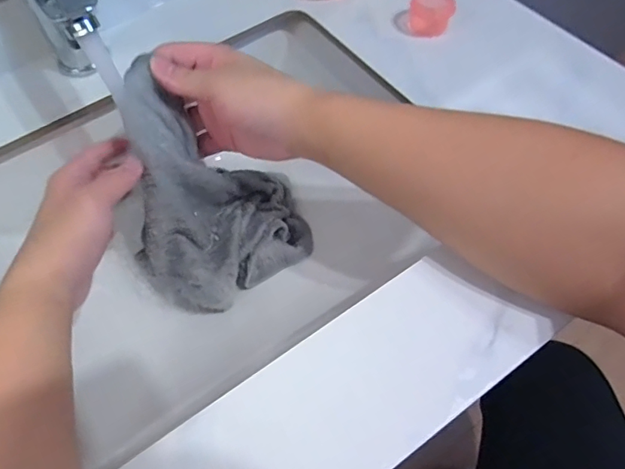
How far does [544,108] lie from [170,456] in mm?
407

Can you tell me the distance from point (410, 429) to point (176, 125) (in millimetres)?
279

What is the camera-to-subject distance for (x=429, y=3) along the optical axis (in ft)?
1.460

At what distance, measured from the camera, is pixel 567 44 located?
17.42 inches

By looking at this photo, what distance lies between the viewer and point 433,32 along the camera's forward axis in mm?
453

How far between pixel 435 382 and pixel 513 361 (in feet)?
0.168

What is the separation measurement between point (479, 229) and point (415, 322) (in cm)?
7.6

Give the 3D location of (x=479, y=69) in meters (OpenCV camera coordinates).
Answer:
(0.155, -0.154, 0.434)

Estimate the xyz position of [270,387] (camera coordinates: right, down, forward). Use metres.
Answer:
(-0.028, 0.100, 0.301)

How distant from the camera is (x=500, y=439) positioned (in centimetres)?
63.9

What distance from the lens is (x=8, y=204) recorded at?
0.434 metres

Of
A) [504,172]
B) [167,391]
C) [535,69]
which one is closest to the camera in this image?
[504,172]

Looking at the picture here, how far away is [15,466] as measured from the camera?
8.58 inches

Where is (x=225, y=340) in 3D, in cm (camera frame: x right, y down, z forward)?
(-8.2, 9.9, 42.5)

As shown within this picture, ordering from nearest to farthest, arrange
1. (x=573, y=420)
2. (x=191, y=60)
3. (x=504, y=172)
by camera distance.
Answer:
1. (x=504, y=172)
2. (x=191, y=60)
3. (x=573, y=420)

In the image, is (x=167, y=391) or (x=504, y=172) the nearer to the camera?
(x=504, y=172)

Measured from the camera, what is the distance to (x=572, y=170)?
267 mm

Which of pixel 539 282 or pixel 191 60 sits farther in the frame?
pixel 191 60

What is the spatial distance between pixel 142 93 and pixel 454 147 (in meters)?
0.229

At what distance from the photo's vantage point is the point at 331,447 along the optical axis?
11.21 inches

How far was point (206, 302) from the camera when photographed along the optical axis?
16.68 inches

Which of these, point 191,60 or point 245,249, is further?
point 245,249

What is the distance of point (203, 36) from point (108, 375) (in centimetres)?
35.6
